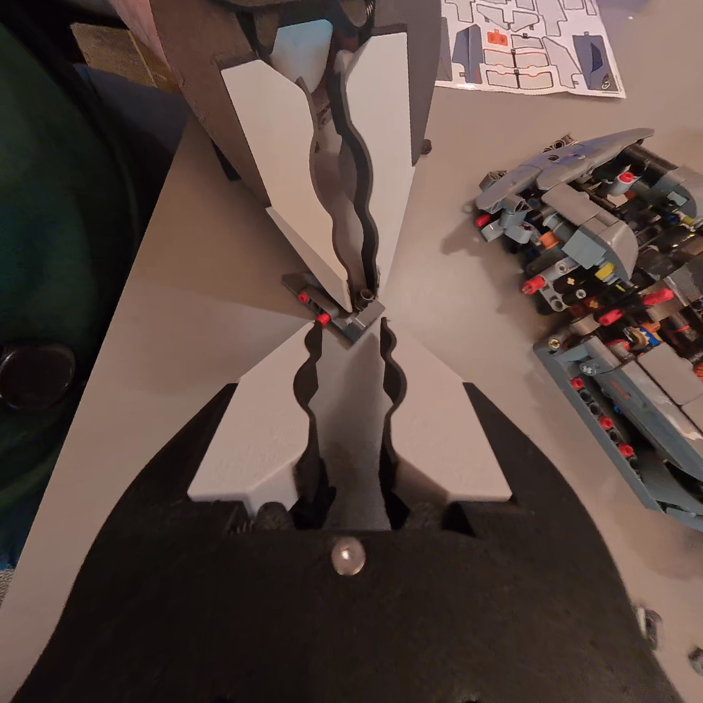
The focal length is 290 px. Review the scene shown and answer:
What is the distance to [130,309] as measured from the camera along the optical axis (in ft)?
0.503

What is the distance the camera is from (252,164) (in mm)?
108

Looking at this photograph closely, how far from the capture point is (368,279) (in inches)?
6.06

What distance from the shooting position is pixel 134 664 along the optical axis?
39 mm

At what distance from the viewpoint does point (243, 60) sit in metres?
0.094

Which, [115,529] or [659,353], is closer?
[115,529]

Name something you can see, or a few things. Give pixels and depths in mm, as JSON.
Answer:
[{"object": "sub-assembly", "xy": [334, 315], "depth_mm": 152}, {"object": "sticker sheet", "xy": [532, 49], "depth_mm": 218}]

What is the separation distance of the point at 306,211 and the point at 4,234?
0.118m

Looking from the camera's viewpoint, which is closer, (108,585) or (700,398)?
(108,585)

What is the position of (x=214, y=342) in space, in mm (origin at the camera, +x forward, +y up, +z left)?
(154, 4, 72)

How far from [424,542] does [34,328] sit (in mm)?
175

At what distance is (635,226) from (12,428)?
12.33 inches

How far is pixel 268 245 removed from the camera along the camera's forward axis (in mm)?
169

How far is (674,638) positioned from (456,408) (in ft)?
0.610

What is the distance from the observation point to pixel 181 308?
0.156 metres

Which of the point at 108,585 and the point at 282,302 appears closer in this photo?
the point at 108,585

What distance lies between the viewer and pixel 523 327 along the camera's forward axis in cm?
17.2

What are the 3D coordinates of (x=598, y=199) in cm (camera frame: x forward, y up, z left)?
(15.5, 8.0, -13.0)
